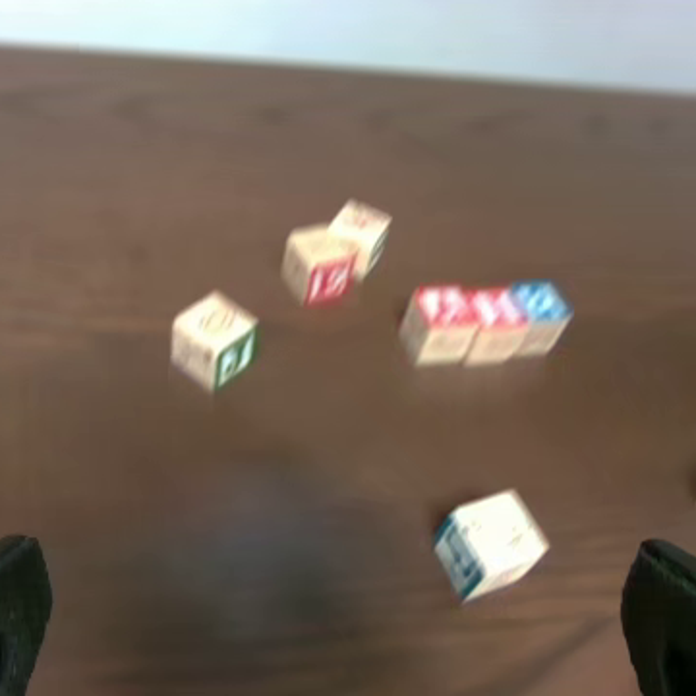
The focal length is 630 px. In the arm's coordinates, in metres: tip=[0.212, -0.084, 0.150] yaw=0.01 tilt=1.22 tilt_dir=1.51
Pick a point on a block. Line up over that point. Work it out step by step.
Block: at (492, 544)
Going straight down, the gripper lands: below the image
Offset right in the image ≈ 0.092 m
Offset up in the image ≈ 0.077 m
Image right, in the arm's axes = (cos(yaw), sin(yaw)) = (cos(0.01), sin(0.01)) = (1.000, 0.010)
Image up, in the arm's axes = (-sin(yaw), cos(yaw)) = (-0.010, 1.000)
Move = offset right * image right + offset up * image up = 0.092 * (1.000, 0.010) + 0.077 * (-0.010, 1.000) = (0.091, 0.078) m
Target = tip + move = (0.212, -0.084) + (0.091, 0.078) = (0.303, -0.006) m
Distance to move = sqrt(0.091^2 + 0.078^2) = 0.120 m
Lined up already (within 0.02 m)? 0.120 >= 0.02, so no
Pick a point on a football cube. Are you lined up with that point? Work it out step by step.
Football cube: at (439, 325)
Going straight down, the gripper lands: below the image
Offset right in the image ≈ 0.085 m
Offset up in the image ≈ 0.202 m
Image right, in the arm's axes = (cos(yaw), sin(yaw)) = (cos(0.01), sin(0.01)) = (1.000, 0.010)
Image up, in the arm's axes = (-sin(yaw), cos(yaw)) = (-0.010, 1.000)
Move = offset right * image right + offset up * image up = 0.085 * (1.000, 0.010) + 0.202 * (-0.010, 1.000) = (0.083, 0.203) m
Target = tip + move = (0.212, -0.084) + (0.083, 0.203) = (0.295, 0.119) m
Distance to move = sqrt(0.083^2 + 0.203^2) = 0.219 m
Lined up (within 0.02 m)? 0.219 >= 0.02, so no
